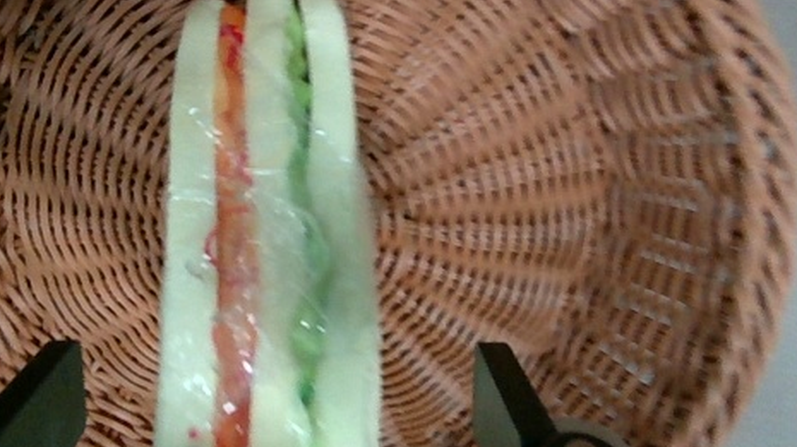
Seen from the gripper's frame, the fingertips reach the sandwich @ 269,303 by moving 0.002 metres to the left, 0.017 metres up and 0.010 metres back.
